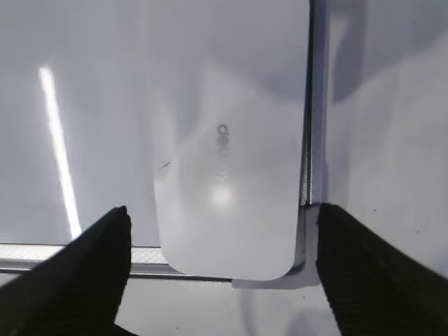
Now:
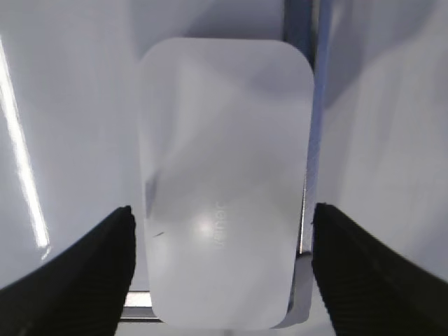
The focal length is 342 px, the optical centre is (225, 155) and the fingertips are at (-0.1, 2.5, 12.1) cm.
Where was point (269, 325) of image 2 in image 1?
[275, 275]
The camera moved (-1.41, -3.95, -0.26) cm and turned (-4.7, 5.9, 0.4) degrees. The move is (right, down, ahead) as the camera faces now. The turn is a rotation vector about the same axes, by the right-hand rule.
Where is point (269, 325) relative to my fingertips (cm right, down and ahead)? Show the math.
In image 1: (275, 275)
Lens distortion: small
Corrected for the turn = (275, 275) rotated by (4.7, -5.9, -0.4) degrees = (239, 243)
Shift in y = 243 - 325 = -82 px
Pixels from centre = 243 - 155 = 88 px
Depth = (focal length * move down - pixels from centre * move ahead) / shift = (342 * (-3.95) - 88 * (-0.26)) / (-82) = (-1350.9 - (-22.88)) / (-82) = -1328.02 / (-82) = 16.2 cm
Right of the camera = (x - centre x) * depth / focal length = (269 - 225) * 16.2 / 342 = 2.1 cm
Down from the camera = (y - centre y) * depth / focal length = (325 - 155) * 16.2 / 342 = 8.1 cm
Offset = (right, down, depth) - fingertips = (2.1, 8.1, 16.2) - (-0.1, 2.5, 12.1) = (2.2, 5.6, 4.1) cm
Would closing now pinch that exact spot? no
